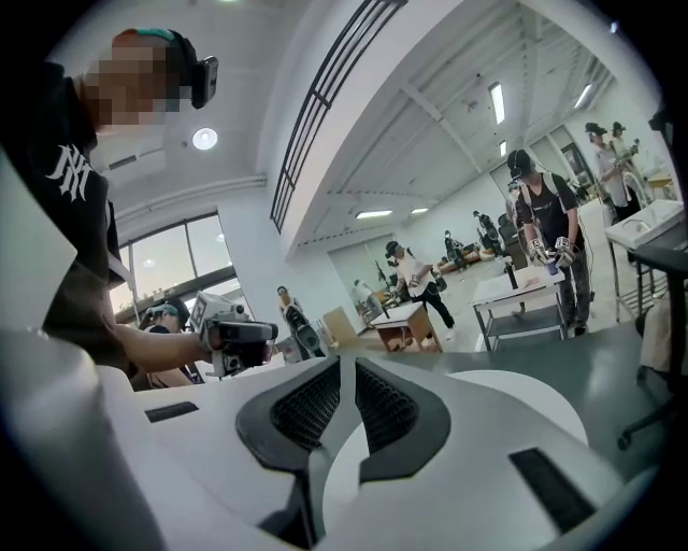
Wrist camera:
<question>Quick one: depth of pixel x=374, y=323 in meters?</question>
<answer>2.06</answer>
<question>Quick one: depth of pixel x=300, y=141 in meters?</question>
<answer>2.07</answer>
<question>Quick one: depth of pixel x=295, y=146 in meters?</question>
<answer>2.19</answer>
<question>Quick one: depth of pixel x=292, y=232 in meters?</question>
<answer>2.97</answer>
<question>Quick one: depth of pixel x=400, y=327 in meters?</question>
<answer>2.19</answer>
